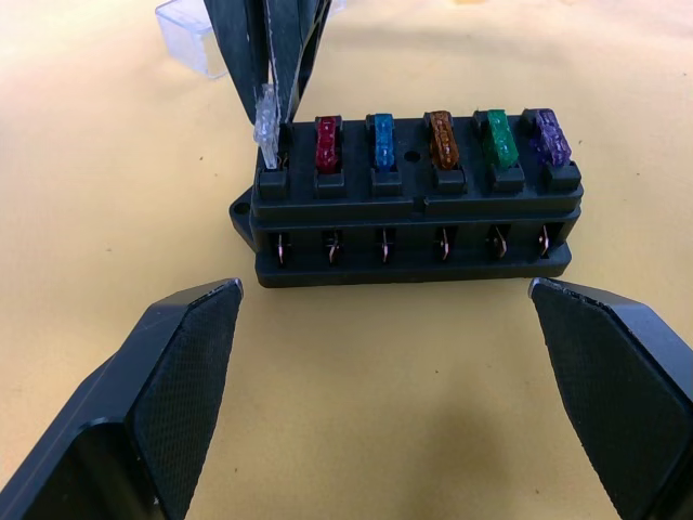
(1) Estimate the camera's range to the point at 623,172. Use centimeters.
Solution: roughly 15.2 cm
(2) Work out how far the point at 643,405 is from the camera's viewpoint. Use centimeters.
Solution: roughly 6.4 cm
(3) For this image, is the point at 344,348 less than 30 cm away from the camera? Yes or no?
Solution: yes
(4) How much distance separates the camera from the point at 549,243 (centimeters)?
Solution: roughly 12.5 cm
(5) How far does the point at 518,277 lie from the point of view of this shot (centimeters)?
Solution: roughly 13.0 cm
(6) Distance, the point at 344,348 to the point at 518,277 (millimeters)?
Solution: roughly 57 mm
